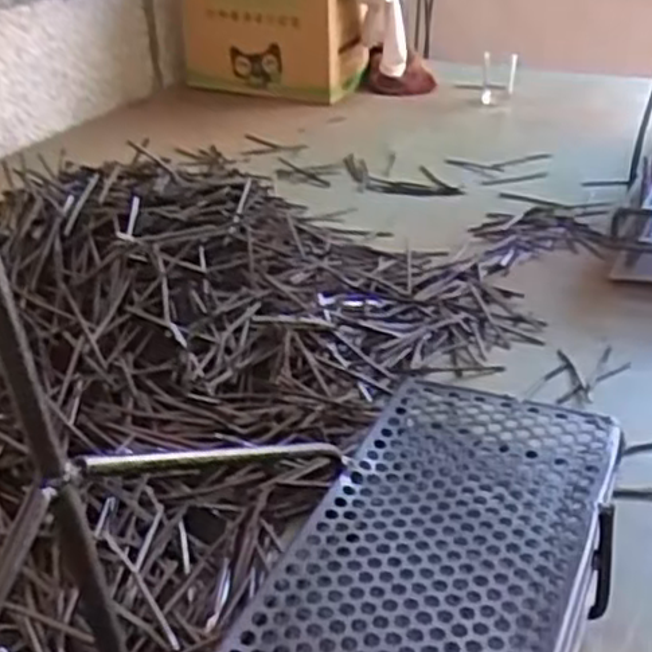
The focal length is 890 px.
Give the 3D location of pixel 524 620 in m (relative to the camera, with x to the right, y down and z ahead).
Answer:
(0.094, 0.140, 0.422)

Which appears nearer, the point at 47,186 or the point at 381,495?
the point at 381,495

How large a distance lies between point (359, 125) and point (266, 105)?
20.1cm

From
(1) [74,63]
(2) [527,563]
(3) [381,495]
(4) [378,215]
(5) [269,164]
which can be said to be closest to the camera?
(2) [527,563]

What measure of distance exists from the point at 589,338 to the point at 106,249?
44.6 cm

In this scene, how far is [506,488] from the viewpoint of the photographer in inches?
19.65

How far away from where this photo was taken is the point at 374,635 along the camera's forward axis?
16.35 inches

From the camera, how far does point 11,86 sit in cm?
135.7

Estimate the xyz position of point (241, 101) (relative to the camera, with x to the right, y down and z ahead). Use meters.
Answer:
(-0.151, -0.401, 1.591)

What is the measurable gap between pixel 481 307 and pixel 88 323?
1.229 feet

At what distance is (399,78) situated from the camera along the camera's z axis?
162.0 centimetres

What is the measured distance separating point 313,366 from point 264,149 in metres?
0.69

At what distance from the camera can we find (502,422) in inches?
21.92

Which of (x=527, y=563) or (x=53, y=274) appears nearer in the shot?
(x=527, y=563)

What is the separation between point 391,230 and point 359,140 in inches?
14.66

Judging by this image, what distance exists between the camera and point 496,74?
1.61 m

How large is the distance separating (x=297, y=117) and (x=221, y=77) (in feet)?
0.71

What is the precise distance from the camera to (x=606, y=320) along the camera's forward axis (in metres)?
0.86

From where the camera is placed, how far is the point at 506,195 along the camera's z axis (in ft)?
3.81

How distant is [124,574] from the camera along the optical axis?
1.739 feet

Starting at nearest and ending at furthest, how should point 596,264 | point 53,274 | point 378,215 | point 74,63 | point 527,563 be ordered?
1. point 527,563
2. point 53,274
3. point 596,264
4. point 378,215
5. point 74,63

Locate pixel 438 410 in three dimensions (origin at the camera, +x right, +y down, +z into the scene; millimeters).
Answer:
(72, 54, 569)

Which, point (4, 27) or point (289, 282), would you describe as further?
point (4, 27)
